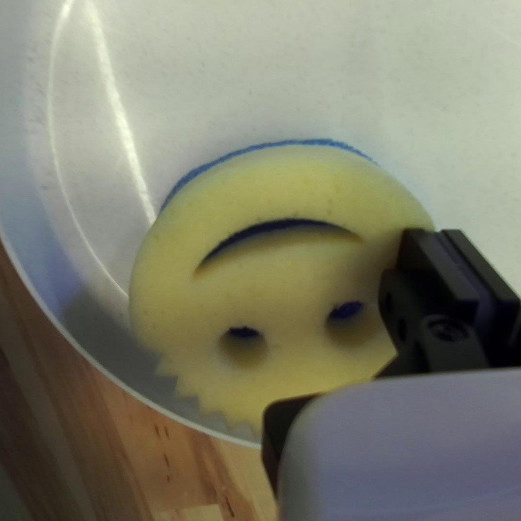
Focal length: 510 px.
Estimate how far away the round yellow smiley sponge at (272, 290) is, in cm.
17.1
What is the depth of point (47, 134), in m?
0.18
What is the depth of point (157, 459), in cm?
24.5
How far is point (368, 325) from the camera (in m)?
0.17
